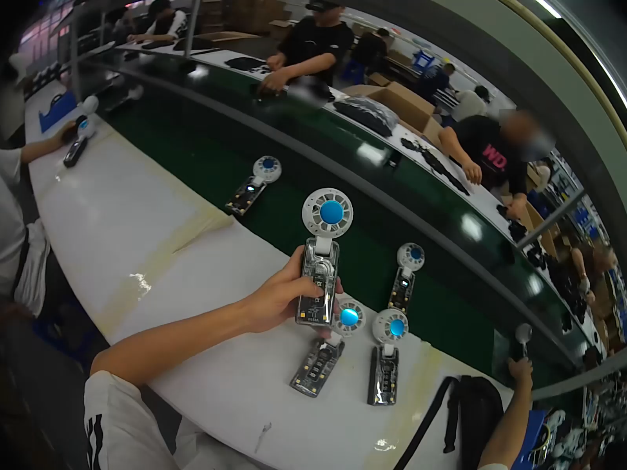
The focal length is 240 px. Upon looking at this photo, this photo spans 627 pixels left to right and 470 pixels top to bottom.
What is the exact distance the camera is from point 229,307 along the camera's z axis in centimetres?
26.5

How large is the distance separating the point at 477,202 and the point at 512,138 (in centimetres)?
90.7

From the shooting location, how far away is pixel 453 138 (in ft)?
3.253

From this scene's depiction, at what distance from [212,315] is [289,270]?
11.0cm

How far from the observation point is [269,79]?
0.847 meters

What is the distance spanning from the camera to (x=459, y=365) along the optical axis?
39.9 cm

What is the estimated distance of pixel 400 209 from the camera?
2.114ft

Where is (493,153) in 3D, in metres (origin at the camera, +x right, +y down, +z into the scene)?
(0.973, -0.461, 0.995)

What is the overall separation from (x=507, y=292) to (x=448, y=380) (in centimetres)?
41.4

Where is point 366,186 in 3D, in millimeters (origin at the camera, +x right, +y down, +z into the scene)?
(144, -135, 645)

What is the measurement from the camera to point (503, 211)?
3.131 ft

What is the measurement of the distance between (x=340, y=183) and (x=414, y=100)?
4.548 feet

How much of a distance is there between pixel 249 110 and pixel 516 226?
1354 mm

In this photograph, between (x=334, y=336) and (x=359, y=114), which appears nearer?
(x=334, y=336)

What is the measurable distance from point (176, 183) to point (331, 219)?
366 millimetres

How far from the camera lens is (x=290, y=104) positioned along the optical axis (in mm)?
932

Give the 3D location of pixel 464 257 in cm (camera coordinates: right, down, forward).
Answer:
(44.9, 6.4, 61.4)

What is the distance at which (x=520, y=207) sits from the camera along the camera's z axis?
968 mm

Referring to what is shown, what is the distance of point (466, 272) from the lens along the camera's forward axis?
0.578 m
